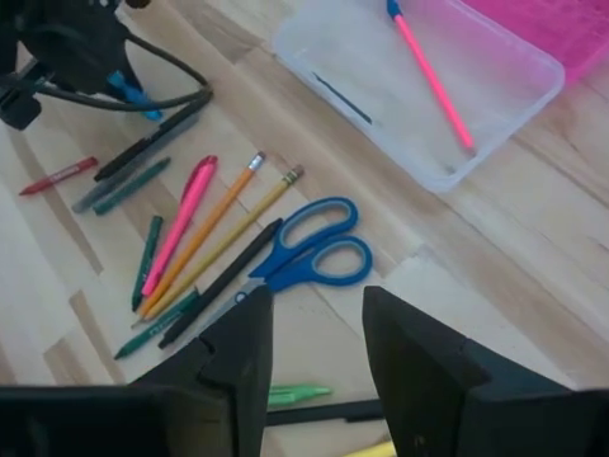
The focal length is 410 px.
(1) To point the jaws dead-on at the pink pencil near [426, 70], how much should they move horizontally and vertically in the tool frame, in millimetres?
Solution: right by 119, then up by 62
(2) The pink pencil near [426, 70]: how far in front of the fingers, along the direction the hand points, in millimetres? Just the number.
Solution: 292
